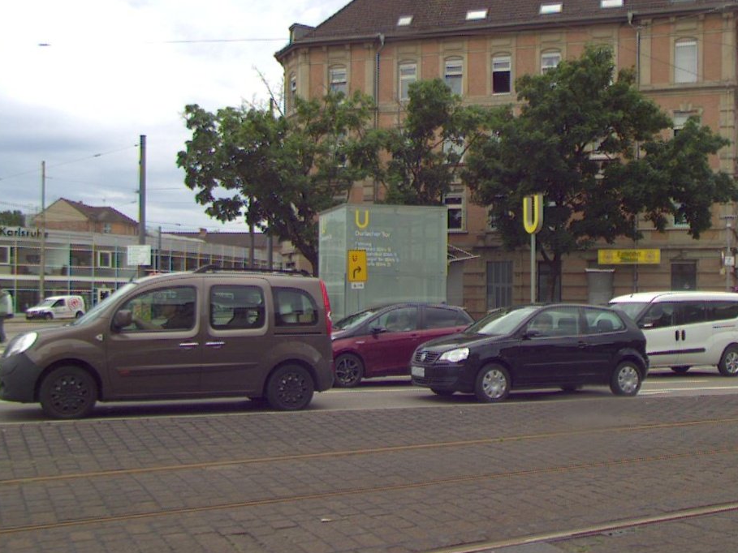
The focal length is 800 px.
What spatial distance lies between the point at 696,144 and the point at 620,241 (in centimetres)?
1028

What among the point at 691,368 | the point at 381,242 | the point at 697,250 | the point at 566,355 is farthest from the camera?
the point at 697,250

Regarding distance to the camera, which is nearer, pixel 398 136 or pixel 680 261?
pixel 398 136

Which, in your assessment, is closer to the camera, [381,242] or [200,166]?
[381,242]

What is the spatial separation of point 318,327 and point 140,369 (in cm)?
231

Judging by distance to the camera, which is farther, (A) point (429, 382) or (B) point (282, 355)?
(A) point (429, 382)

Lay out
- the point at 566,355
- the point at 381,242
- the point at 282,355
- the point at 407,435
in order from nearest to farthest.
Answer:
1. the point at 407,435
2. the point at 282,355
3. the point at 566,355
4. the point at 381,242

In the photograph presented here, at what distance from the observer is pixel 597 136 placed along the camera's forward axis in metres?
34.0

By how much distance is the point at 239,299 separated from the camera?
1135cm

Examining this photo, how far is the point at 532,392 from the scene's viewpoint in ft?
39.2

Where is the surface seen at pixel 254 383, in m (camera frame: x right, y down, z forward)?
(-1.46, 1.31, 10.17)

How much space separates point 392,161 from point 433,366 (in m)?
27.9

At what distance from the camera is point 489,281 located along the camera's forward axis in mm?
42819

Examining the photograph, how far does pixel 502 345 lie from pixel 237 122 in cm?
2684

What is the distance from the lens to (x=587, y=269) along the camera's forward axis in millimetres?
41537

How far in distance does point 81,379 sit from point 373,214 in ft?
51.5

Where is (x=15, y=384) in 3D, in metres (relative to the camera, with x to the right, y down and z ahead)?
(-4.00, 1.18, 9.07)

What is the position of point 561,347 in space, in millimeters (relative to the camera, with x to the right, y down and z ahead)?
(2901, 1025, 11988)

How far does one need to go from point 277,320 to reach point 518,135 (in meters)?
23.0

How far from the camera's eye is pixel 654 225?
37034 millimetres

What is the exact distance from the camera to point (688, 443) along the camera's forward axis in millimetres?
7853

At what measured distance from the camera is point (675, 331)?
17.2m

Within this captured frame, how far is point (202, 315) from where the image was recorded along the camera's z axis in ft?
32.9
